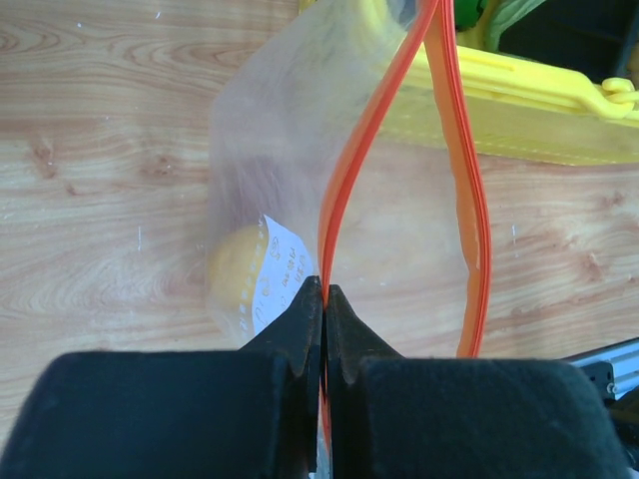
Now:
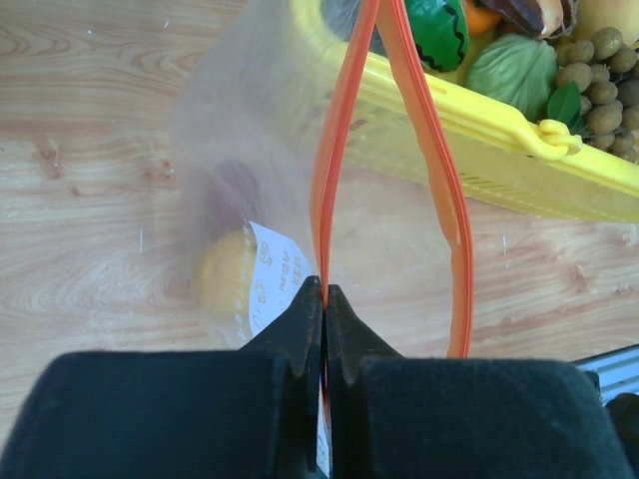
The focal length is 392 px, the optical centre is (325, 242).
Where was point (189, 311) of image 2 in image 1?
[190, 309]
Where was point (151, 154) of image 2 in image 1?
[147, 150]
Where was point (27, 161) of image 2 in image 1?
[21, 160]
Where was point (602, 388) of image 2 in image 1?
[617, 378]
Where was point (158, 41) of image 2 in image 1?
[150, 32]
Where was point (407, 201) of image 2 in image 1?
[412, 191]
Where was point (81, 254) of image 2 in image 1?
[79, 254]
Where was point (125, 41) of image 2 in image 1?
[116, 34]
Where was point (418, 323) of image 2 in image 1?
[425, 316]
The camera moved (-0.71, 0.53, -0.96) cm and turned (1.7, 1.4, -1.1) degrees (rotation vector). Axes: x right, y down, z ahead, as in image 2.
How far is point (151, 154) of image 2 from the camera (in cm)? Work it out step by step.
Match in image 1: (147, 150)
Lens distortion: small
Without the rotation = (147, 150) rotated by (-1.7, -1.4, 1.1) degrees = (138, 158)
Parallax in x = 138 - 151 = -13 px
Pixels from centre = 138 - 325 = -187 px
Depth = (focal length * move right - pixels from centre * move ahead) / parallax = (392 * (-0.71) - (-187) * (-0.96)) / (-13) = (-278.32 - 179.52) / (-13) = -457.84 / (-13) = 35.2 cm
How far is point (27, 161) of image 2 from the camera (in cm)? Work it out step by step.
Match in image 1: (21, 160)
Lens distortion: small
Without the rotation = (21, 160) rotated by (-1.7, -1.4, 1.1) degrees = (9, 165)
Parallax in x = 9 - 27 = -18 px
Pixels from centre = 9 - 325 = -316 px
Depth = (focal length * move right - pixels from centre * move ahead) / parallax = (392 * (-0.71) - (-316) * (-0.96)) / (-18) = (-278.32 - 303.36) / (-18) = -581.68 / (-18) = 32.3 cm
